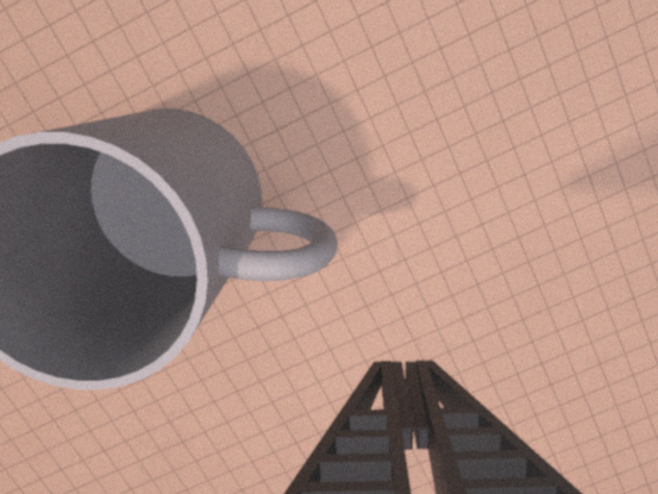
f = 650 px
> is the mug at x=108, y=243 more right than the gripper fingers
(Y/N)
N
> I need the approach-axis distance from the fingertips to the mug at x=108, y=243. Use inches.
6.0
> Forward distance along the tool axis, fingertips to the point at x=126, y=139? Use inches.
2.3
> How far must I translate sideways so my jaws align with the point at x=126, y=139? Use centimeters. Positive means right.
-7.8
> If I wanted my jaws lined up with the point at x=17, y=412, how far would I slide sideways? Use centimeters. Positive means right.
-18.3
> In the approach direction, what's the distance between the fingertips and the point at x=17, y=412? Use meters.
0.161
